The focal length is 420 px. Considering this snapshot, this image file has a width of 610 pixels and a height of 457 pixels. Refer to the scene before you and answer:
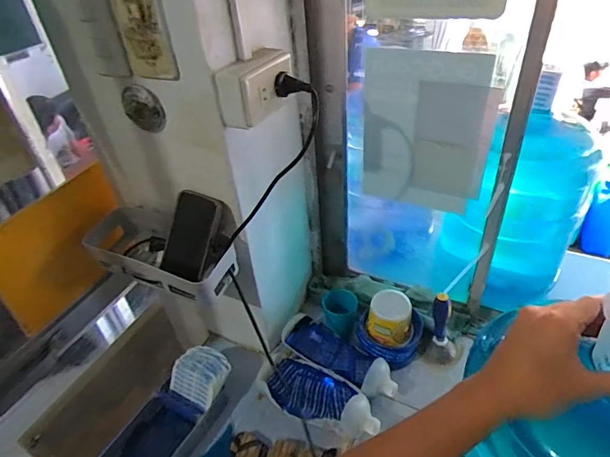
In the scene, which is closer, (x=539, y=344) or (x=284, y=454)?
(x=539, y=344)

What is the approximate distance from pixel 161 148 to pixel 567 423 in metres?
0.627

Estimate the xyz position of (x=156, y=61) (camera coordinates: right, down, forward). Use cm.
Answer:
(-19.4, -21.8, 54.4)

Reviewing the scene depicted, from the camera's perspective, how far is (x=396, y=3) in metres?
0.625

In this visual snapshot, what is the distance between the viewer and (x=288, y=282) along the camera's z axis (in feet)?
2.893

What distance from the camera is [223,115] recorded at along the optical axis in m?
0.563

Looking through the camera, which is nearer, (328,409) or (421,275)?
(328,409)

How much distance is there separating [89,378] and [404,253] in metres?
0.696

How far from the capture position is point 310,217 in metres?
0.894

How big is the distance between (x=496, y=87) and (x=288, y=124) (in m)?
0.335

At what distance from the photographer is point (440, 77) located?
2.164 feet

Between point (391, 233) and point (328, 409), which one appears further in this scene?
point (391, 233)

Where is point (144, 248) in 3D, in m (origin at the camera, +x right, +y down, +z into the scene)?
(-0.294, 0.036, 0.763)

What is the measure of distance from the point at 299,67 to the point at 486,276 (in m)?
0.531

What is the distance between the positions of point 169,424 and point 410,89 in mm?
716

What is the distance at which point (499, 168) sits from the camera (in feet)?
2.249

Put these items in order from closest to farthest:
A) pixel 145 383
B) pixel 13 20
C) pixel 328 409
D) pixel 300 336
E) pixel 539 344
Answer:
pixel 539 344, pixel 13 20, pixel 328 409, pixel 300 336, pixel 145 383

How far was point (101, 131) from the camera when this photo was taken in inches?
26.26

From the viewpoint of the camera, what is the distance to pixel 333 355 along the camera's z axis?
0.849m

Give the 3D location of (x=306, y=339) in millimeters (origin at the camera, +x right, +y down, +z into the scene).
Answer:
(4, 232, 871)

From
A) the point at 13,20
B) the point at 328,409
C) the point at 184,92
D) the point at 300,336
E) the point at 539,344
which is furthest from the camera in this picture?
the point at 300,336

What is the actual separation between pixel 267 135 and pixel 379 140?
0.699ft

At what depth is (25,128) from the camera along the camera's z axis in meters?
1.236
